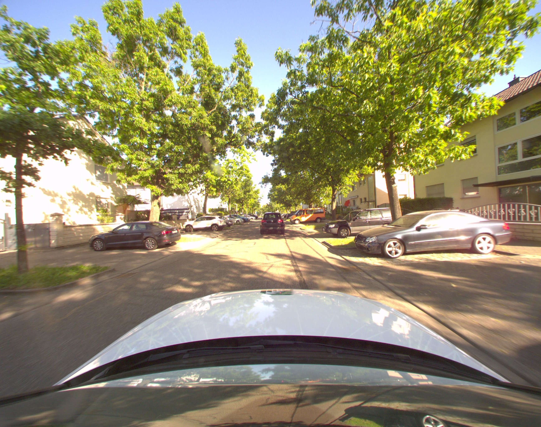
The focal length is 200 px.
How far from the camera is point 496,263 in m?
4.96

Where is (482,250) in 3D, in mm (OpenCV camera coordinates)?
(6426, 1160, 6263)

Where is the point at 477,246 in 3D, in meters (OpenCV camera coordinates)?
(6.29, 1.06, 6.28)

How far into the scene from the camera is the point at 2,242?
10.3 meters

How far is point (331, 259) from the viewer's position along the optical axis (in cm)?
665

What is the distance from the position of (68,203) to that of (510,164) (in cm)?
2879

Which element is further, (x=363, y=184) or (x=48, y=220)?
(x=363, y=184)

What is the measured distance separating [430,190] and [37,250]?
88.7 feet

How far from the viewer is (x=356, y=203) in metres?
34.0

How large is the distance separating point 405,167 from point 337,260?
7211 millimetres

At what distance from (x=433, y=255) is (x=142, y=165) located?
1434cm

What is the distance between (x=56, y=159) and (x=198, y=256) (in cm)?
589

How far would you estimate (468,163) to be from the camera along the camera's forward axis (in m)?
14.3

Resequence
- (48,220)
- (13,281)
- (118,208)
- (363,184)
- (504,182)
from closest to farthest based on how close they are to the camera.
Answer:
1. (13,281)
2. (504,182)
3. (48,220)
4. (118,208)
5. (363,184)

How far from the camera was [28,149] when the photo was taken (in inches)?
225

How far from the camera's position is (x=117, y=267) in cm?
671

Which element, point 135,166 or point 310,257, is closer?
point 310,257

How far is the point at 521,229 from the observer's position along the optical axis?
290 inches

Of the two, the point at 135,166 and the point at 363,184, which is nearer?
the point at 135,166

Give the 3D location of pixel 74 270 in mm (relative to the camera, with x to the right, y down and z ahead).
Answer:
(-5735, 1652, 5800)

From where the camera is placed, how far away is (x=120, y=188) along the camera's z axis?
18557 millimetres

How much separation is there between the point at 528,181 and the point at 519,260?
33.4ft

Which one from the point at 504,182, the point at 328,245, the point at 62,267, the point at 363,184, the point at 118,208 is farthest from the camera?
the point at 363,184
